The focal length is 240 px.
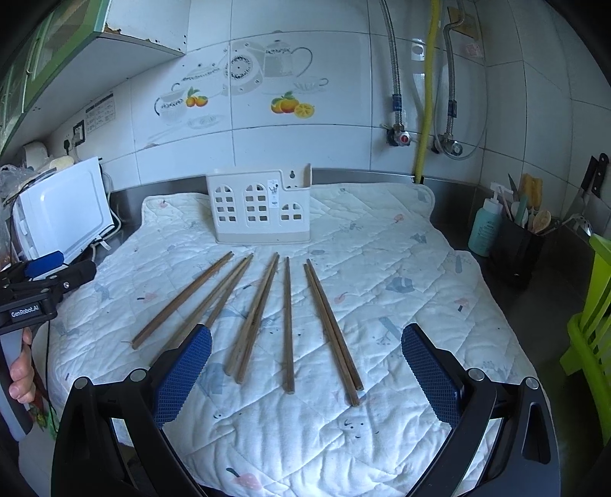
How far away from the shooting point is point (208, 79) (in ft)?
1.364

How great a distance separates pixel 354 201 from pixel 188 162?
44.5cm

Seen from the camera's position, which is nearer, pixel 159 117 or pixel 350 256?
pixel 350 256

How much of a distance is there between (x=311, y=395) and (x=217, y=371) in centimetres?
10.0

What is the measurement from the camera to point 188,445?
0.460ft

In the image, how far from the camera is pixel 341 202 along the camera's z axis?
1.752 feet

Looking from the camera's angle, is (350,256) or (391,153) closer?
(350,256)

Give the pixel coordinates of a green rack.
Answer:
(591, 317)

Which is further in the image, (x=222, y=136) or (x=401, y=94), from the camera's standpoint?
(x=222, y=136)

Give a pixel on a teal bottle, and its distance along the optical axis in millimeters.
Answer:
(485, 226), 384 millimeters

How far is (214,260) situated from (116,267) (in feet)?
0.788

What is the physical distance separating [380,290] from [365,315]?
5.7 cm

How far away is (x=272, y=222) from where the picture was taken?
0.427 meters

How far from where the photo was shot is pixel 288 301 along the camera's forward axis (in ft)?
0.998

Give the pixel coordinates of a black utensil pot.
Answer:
[521, 249]

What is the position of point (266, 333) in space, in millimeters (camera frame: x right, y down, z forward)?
(-45, 85, 262)

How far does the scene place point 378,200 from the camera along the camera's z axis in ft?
1.724

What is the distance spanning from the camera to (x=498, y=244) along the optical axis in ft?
1.190

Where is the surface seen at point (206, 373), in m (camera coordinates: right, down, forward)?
(-0.104, 0.120, 0.212)

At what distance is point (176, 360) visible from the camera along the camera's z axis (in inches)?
2.92
